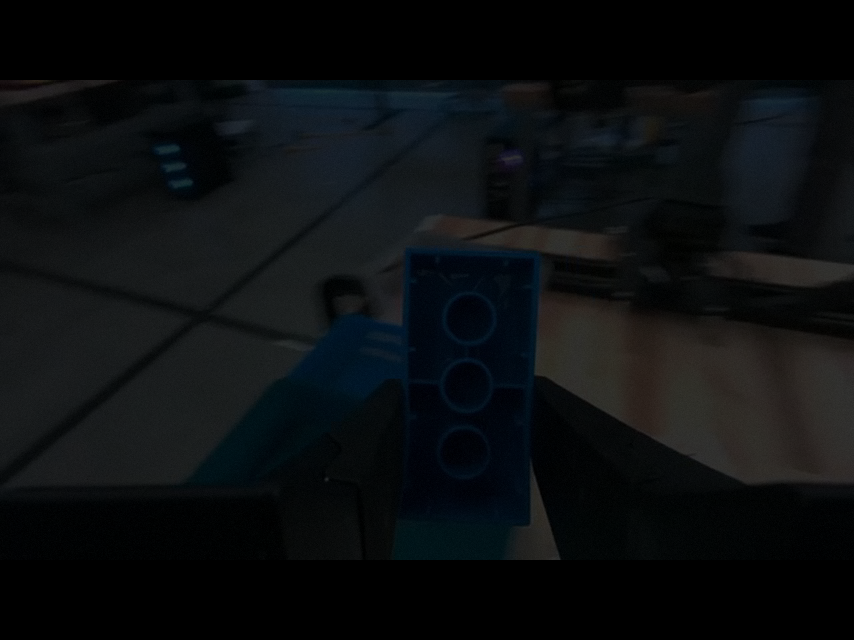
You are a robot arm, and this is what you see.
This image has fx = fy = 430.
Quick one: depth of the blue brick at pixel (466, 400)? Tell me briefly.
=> Approximately 10.3 centimeters.
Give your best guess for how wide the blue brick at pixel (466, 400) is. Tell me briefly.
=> 2.9 centimeters or so.
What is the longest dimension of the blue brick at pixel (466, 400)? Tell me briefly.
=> Maybe 6.4 centimeters.
